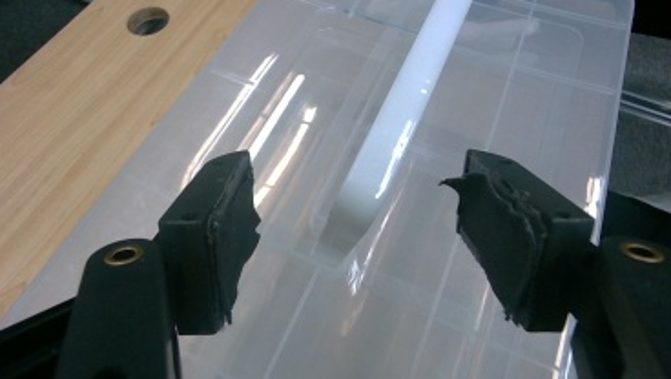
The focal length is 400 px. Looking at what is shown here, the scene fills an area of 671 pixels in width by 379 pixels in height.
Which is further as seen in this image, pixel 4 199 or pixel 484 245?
pixel 4 199

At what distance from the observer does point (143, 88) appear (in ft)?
1.350

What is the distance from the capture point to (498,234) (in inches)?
3.64

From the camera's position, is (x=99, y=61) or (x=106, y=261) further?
(x=99, y=61)

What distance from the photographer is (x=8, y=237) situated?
0.335 m

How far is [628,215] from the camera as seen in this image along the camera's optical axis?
0.413 metres

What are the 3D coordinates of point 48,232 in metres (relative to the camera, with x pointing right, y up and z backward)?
(-0.249, -0.037, -0.338)

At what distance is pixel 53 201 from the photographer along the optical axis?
351mm

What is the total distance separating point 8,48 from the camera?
134.0 centimetres

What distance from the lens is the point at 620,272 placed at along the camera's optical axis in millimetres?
66

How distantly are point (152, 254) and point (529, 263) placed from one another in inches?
2.90

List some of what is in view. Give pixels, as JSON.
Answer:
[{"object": "white handle", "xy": [403, 115]}]

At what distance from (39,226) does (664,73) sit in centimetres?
158.0

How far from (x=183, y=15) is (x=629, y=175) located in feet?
3.742

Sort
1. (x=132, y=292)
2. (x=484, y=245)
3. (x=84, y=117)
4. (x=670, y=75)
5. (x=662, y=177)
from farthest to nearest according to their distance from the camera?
(x=670, y=75) > (x=662, y=177) > (x=84, y=117) > (x=484, y=245) > (x=132, y=292)

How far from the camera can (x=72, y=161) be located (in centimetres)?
37.1

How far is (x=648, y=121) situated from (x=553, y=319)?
4.475 feet

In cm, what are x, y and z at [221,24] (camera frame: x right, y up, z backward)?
(-13.3, 19.2, -45.6)
